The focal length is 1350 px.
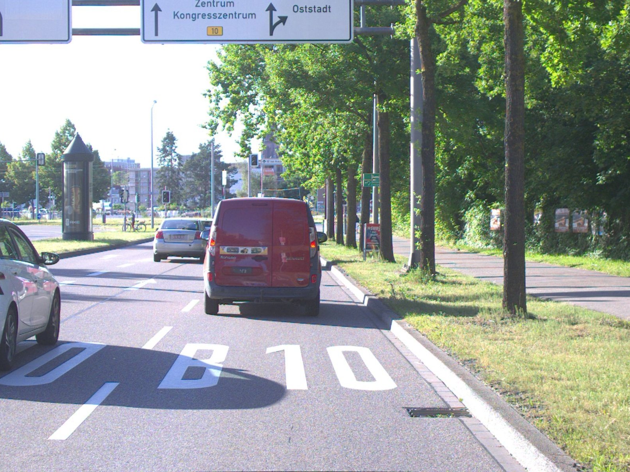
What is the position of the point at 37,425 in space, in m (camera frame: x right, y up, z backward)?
(-1.96, -1.33, -9.49)

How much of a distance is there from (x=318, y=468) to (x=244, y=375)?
432 cm

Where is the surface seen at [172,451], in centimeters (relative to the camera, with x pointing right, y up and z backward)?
(-90, -136, -857)

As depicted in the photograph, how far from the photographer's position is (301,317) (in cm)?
1951

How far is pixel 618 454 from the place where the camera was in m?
7.66

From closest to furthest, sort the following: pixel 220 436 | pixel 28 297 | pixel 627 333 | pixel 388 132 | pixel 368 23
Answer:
pixel 220 436, pixel 28 297, pixel 627 333, pixel 368 23, pixel 388 132

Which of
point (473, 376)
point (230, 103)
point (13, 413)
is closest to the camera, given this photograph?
point (13, 413)

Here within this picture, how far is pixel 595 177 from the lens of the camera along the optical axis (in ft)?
146

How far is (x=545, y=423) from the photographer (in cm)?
895

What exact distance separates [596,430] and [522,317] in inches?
339

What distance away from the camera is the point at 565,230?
1913 inches

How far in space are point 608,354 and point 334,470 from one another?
592 centimetres

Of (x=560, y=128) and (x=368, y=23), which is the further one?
(x=560, y=128)

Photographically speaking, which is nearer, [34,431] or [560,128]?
[34,431]

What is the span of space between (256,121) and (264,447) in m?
51.8

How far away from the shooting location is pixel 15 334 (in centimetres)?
1243

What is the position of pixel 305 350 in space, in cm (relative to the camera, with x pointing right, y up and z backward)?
(-10, -125, -1481)

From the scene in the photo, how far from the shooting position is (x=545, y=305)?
1994 centimetres

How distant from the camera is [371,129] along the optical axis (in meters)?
47.9

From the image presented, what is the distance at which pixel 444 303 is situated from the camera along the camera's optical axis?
786 inches

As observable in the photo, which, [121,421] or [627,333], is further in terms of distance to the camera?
[627,333]

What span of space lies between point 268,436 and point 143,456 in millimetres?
1002

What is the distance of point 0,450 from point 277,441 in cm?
179
